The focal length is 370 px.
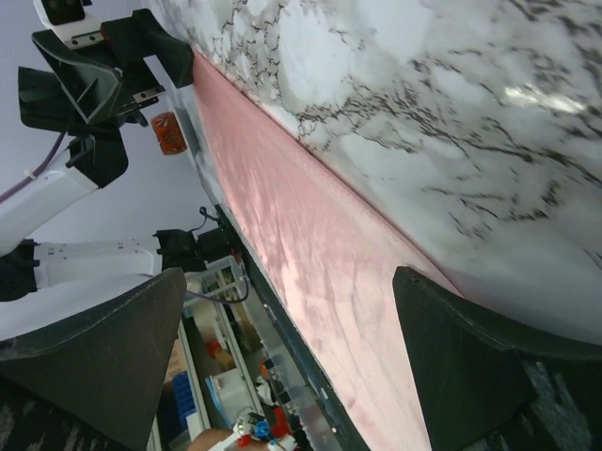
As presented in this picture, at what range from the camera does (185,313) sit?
2995 mm

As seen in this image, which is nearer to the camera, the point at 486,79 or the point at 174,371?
the point at 486,79

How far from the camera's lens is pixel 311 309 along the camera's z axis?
0.330 metres

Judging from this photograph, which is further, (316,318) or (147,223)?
(147,223)

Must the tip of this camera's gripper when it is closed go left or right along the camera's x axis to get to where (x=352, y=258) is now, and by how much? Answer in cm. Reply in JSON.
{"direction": "right", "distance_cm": 3.2}

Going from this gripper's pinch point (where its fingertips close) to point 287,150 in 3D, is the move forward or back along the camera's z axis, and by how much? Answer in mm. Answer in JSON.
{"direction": "forward", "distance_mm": 77}

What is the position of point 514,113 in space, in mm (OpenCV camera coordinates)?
(45, -25, 79)

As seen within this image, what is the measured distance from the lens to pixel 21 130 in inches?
29.75

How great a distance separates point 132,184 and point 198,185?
0.164 meters

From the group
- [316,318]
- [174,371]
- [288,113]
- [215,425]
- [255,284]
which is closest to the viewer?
[288,113]

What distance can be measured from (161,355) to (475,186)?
111 millimetres

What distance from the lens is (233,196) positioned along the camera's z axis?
1.683ft

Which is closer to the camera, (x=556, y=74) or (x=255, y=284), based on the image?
(x=556, y=74)

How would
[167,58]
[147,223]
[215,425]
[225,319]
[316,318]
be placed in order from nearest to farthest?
[316,318] < [167,58] < [147,223] < [215,425] < [225,319]

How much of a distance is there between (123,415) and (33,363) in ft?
0.137

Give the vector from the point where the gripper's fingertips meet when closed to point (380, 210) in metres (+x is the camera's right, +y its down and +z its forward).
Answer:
(0.037, -0.026, 0.001)

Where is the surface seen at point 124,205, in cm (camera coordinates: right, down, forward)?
(-44.9, -5.6, 92.3)

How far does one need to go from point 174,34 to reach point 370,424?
491 mm

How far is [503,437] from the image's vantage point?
7.2 cm

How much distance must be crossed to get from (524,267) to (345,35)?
0.092m

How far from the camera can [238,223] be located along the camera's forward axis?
0.581m

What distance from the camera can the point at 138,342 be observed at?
0.352 ft

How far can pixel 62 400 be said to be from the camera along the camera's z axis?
0.074 m

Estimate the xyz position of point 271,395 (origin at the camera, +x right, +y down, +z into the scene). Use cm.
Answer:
(-19.9, 103.6, 227.1)

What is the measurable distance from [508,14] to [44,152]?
3.105 ft

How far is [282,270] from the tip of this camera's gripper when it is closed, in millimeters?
243

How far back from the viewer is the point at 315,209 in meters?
0.220
